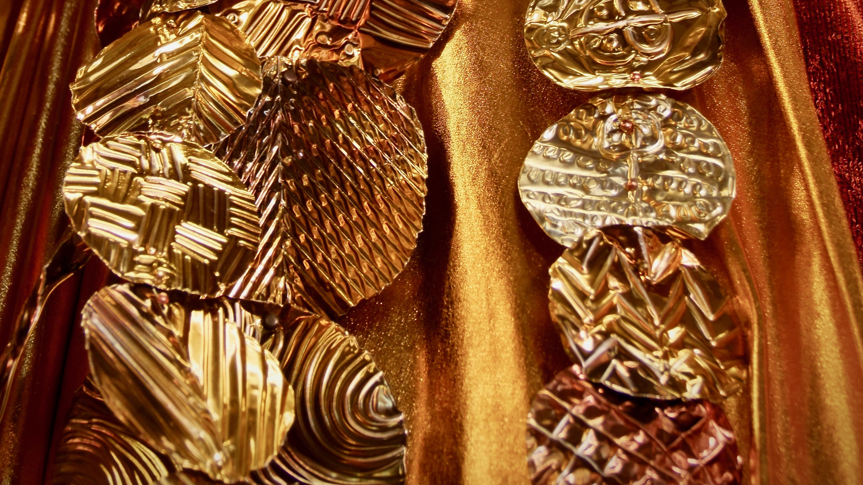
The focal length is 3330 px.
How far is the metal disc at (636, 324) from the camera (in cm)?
100.0
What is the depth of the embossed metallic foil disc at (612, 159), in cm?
103.9
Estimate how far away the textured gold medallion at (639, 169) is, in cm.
103.9
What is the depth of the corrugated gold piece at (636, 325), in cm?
100.0
